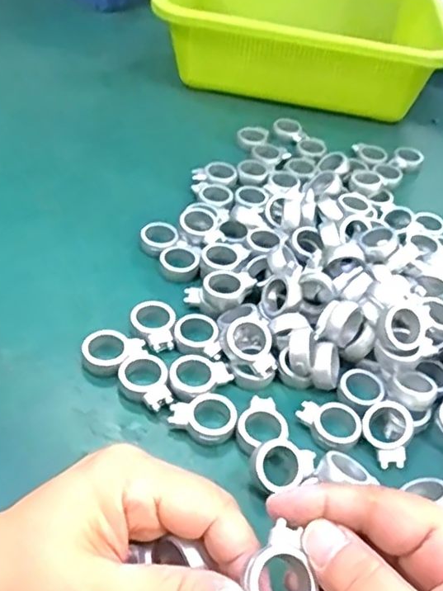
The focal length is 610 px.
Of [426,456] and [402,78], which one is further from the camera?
[402,78]

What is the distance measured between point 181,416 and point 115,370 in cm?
4.6

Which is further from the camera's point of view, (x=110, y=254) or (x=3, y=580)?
(x=110, y=254)

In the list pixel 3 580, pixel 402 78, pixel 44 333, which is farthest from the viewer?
pixel 402 78

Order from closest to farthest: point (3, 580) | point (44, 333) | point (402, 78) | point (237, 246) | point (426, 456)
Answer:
point (3, 580)
point (426, 456)
point (44, 333)
point (237, 246)
point (402, 78)

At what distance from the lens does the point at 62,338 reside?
0.35 m

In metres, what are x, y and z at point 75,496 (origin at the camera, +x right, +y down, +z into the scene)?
(-0.050, 0.070, 0.208)

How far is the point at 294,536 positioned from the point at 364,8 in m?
0.60

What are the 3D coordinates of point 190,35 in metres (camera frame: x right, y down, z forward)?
(-0.025, -0.219, 0.528)

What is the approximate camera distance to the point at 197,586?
195mm

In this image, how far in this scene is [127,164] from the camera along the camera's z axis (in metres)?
0.50

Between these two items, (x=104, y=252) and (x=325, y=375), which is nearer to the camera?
(x=325, y=375)

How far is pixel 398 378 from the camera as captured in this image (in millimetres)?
329

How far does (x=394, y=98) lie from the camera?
0.55 meters

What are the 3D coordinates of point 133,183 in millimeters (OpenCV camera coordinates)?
(-68, -86, 478)

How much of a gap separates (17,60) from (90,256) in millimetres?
295

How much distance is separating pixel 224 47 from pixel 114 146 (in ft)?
0.43

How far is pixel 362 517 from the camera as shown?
0.662 feet

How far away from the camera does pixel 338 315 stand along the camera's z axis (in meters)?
0.34

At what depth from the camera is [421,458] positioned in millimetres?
314

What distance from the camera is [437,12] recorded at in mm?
581

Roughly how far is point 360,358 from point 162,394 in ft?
0.38

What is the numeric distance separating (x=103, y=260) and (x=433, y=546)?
280mm
